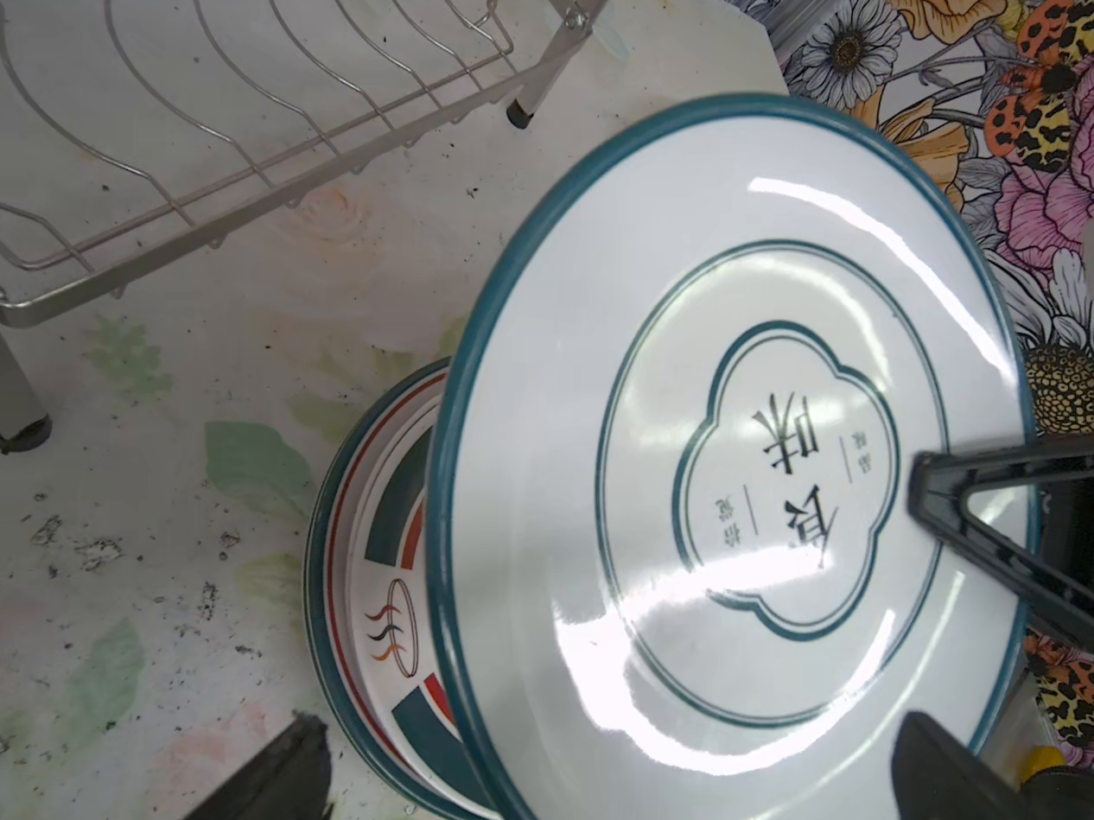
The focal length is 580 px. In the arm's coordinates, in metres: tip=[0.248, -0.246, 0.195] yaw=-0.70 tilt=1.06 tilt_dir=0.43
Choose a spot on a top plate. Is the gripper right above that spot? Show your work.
Top plate: pixel (736, 325)
Where the gripper would land: (519, 750)
Error right in the image ≈ 0.035 m
Error up in the image ≈ 0.089 m
Image right, in the arm's axes = (cos(yaw), sin(yaw)) = (cos(-0.70), sin(-0.70)) = (0.765, -0.644)
Image up, in the arm's axes = (-sin(yaw), cos(yaw)) = (0.644, 0.765)
Move = error right × image right + error up × image up = 0.035 × (0.765, -0.644) + 0.089 × (0.644, 0.765) = (0.084, 0.046) m
Target = tip + move = (0.248, -0.246) + (0.084, 0.046) = (0.332, -0.200) m
Distance to move = √(0.084² + 0.046²) = 0.096 m
Lined up (within 0.02 m)? 0.096 ≥ 0.02, so no
